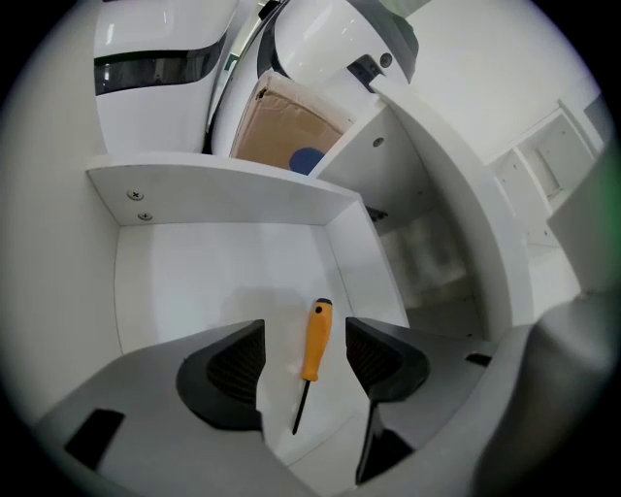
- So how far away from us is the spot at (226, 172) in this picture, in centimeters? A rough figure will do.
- Roughly 10 cm
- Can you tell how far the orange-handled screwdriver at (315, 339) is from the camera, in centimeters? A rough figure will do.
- Roughly 15 cm
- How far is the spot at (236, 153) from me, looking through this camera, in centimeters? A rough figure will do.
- Roughly 22 cm
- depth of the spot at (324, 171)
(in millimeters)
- Roughly 164 mm
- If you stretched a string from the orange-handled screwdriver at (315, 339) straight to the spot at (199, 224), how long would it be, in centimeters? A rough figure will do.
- Roughly 18 cm
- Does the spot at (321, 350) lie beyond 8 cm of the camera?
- Yes
